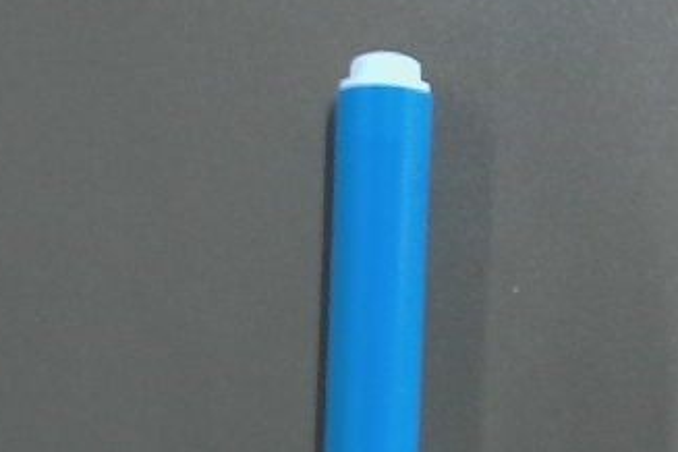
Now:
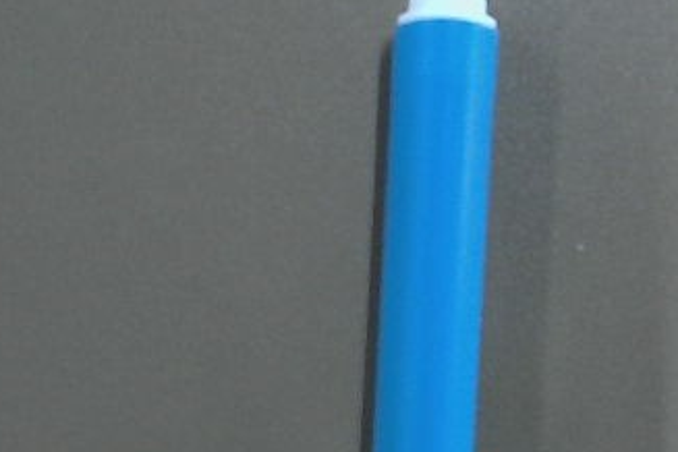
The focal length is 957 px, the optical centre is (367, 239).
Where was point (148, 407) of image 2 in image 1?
[117, 444]
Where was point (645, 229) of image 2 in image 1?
[578, 271]
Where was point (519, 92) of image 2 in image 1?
[457, 146]
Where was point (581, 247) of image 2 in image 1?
[518, 290]
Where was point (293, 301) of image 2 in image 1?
[250, 344]
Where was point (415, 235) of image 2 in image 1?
[357, 284]
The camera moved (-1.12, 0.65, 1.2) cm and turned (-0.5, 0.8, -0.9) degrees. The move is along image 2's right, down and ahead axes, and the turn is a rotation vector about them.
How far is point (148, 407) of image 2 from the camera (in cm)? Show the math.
In image 1: (117, 444)
Lens distortion: small
Corrected for the turn = (117, 444) rotated by (0.5, -0.8, 0.9) degrees = (100, 432)
Disparity in x = 100 - 148 = -48 px
Pixels from centre = 100 - 367 = -267 px
Depth = (focal length * move right - pixels from centre * move ahead) / disparity = (957 * (-1.12) - (-267) * 1.2) / (-48) = (-1071.84 - (-320.4)) / (-48) = -751.44 / (-48) = 15.7 cm
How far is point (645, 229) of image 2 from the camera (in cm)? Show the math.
In image 1: (578, 271)
Lens distortion: small
Corrected for the turn = (578, 271) rotated by (0.5, -0.8, 0.9) degrees = (564, 266)
Disparity in x = 564 - 645 = -81 px
Pixels from centre = 564 - 367 = 197 px
Depth = (focal length * move right - pixels from centre * move ahead) / disparity = (957 * (-1.12) - 197 * 1.2) / (-81) = (-1071.84 - 236.4) / (-81) = -1308.24 / (-81) = 16.2 cm
